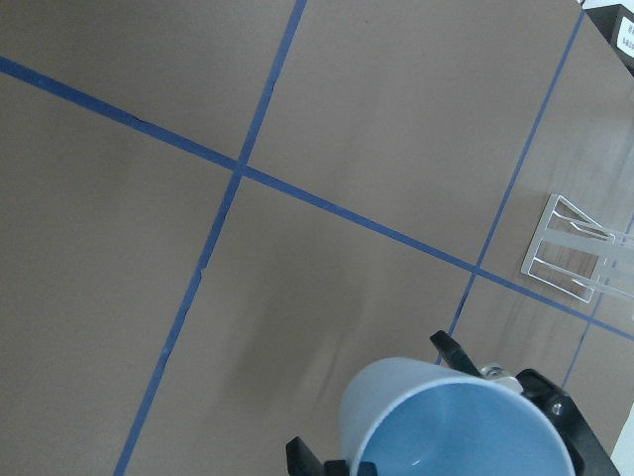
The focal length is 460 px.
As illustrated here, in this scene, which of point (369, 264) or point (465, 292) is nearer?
point (369, 264)

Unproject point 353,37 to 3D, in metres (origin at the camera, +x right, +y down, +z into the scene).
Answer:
(0.035, -0.202, 0.458)

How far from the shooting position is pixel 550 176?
2.294ft

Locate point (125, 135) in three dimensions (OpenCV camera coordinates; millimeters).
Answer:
(-153, -84, 368)

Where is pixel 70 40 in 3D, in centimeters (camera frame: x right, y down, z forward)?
(-17.9, -14.6, 33.3)

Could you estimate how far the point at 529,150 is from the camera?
2.156ft

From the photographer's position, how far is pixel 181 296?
1.399 ft

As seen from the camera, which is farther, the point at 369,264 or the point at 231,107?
the point at 369,264

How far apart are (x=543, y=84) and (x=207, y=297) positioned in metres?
0.536

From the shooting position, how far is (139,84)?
0.364 metres

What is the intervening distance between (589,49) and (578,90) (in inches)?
2.40

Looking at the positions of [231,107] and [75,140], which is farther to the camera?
[231,107]

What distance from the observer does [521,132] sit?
63.7 centimetres

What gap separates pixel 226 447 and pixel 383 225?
302mm

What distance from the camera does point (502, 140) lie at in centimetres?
61.9

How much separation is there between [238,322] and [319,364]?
126 millimetres

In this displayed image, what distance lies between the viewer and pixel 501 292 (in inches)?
27.80

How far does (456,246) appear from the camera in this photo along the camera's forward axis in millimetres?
620

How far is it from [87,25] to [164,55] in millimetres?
57

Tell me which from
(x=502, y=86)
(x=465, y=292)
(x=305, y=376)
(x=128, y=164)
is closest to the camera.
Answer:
(x=128, y=164)

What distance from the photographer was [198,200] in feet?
1.356

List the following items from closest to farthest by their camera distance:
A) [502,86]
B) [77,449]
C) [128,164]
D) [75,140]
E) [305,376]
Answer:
[75,140]
[128,164]
[77,449]
[305,376]
[502,86]

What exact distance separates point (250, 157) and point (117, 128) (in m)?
0.116
